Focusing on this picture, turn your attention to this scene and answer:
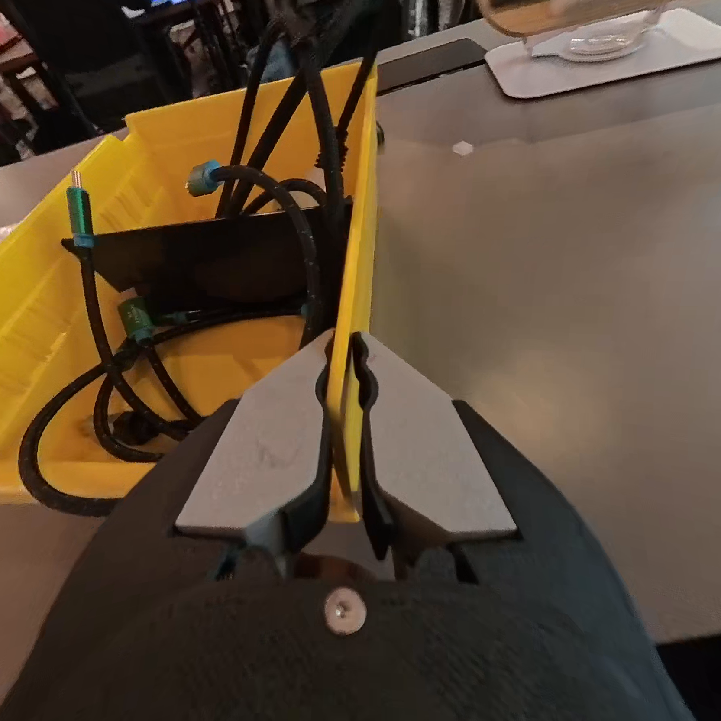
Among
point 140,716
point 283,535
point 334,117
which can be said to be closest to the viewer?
point 140,716

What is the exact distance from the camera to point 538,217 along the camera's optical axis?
282 millimetres

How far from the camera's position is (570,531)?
65 millimetres

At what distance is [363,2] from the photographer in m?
0.165

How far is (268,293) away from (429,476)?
0.204 m

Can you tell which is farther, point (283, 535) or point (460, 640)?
point (283, 535)

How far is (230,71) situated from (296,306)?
265.1cm

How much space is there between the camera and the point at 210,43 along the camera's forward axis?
5.035ft

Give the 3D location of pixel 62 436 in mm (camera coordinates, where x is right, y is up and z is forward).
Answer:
(-182, -46, 204)

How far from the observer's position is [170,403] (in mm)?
229

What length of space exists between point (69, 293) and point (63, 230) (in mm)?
42

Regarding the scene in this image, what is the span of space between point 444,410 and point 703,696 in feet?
0.505

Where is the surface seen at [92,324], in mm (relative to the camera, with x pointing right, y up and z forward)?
(-163, 21, 205)

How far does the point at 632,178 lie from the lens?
289mm

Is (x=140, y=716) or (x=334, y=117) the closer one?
(x=140, y=716)

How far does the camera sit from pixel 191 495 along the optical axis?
0.068 m

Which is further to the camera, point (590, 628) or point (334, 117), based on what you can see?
point (334, 117)

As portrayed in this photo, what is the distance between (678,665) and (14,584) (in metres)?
0.314

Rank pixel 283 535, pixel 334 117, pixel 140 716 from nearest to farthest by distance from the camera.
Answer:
pixel 140 716 → pixel 283 535 → pixel 334 117

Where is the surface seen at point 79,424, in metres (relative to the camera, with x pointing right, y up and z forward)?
(-0.179, -0.041, 0.214)

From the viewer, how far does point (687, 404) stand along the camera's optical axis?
183 mm

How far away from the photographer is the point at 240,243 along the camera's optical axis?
0.697ft

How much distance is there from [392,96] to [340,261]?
41.0 cm
